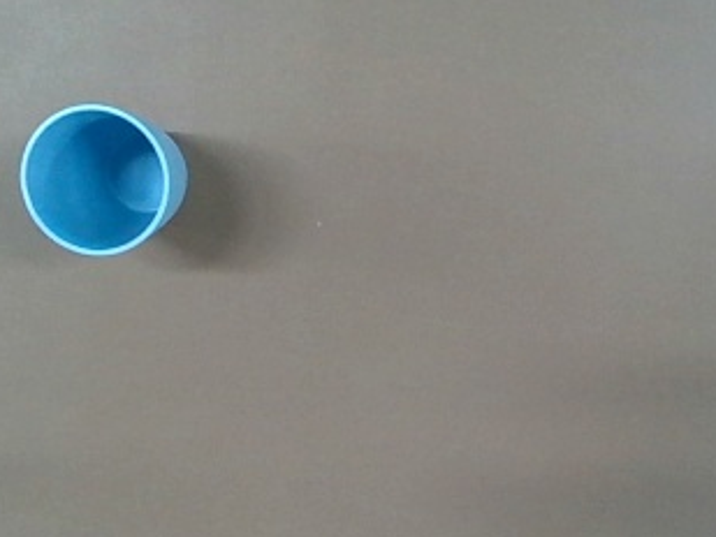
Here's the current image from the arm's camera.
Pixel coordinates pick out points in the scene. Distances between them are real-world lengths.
Operator: Tell me the distance between the point at (198,33) and the point at (682,343).
Robot: About 36.9 centimetres
Operator: How far off is the point at (585,524) from the point at (483,158)?
Robot: About 25.9 centimetres
Operator: Quick one: depth of the point at (585,524)?
Robot: About 60.5 centimetres
Operator: Need depth of the point at (466,126) from the camera.
Robot: About 57.0 centimetres
Operator: Kindly provide the distance between the point at (466,126) and the point at (353,473).
Robot: About 24.2 centimetres
Operator: Need depth of the point at (483,158) from the camera.
Robot: About 57.2 centimetres
